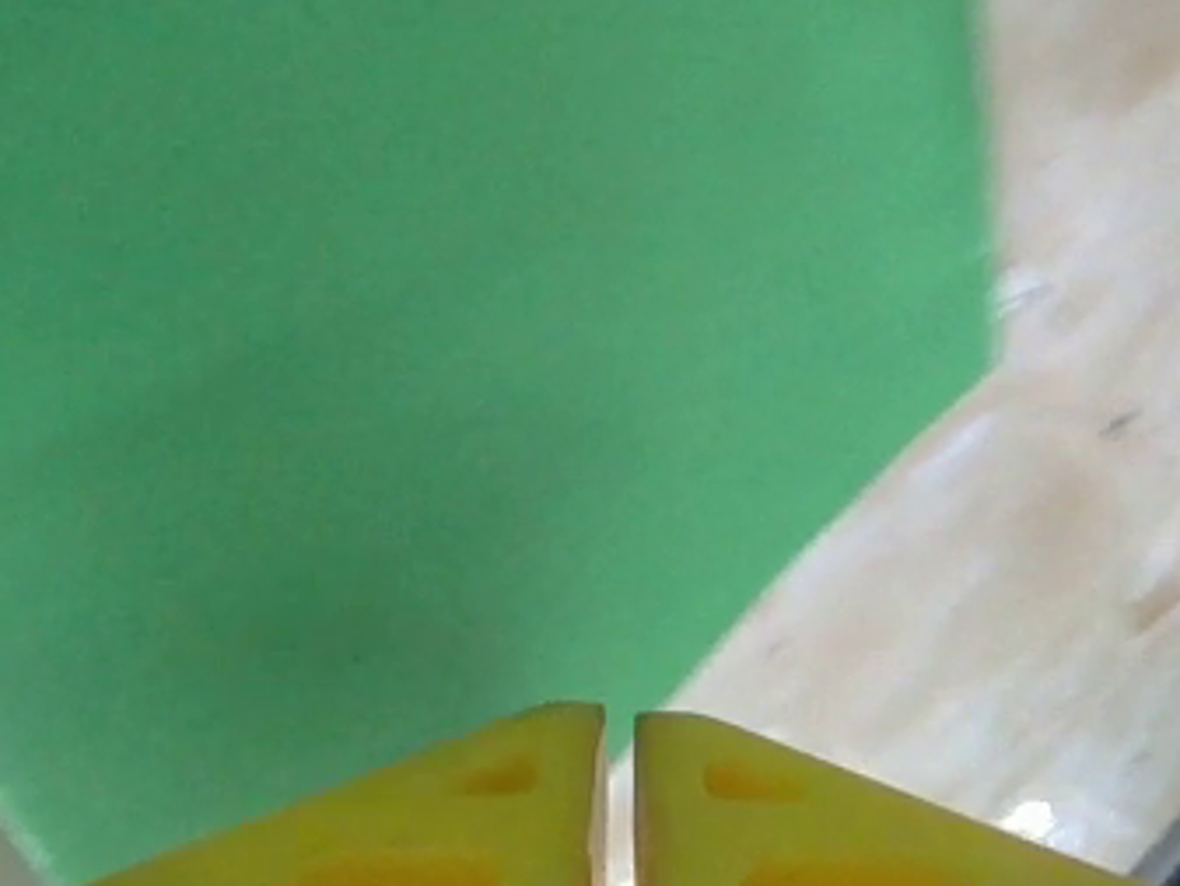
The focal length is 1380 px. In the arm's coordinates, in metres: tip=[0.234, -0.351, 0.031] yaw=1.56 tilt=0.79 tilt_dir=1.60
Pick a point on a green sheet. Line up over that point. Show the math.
Green sheet: at (250, 71)
Spot straight below the gripper: (464, 658)
Error right in the picture: about -0.014 m
Error up in the picture: about 0.048 m
Picture right, in the arm's axes = (cos(yaw), sin(yaw)) = (cos(1.56), sin(1.56)) = (0.011, 1.000)
Picture up, in the arm's axes = (-sin(yaw), cos(yaw)) = (-1.000, 0.011)
Move = error right * picture right + error up * picture up = -0.014 * (0.011, 1.000) + 0.048 * (-1.000, 0.011) = (-0.048, -0.013) m
Target = tip + move = (0.234, -0.351) + (-0.048, -0.013) = (0.186, -0.364) m
Distance to move = sqrt((-0.048)^2 + (-0.013)^2) = 0.050 m
Lined up already (within 0.02 m)? 0.050 >= 0.02, so no
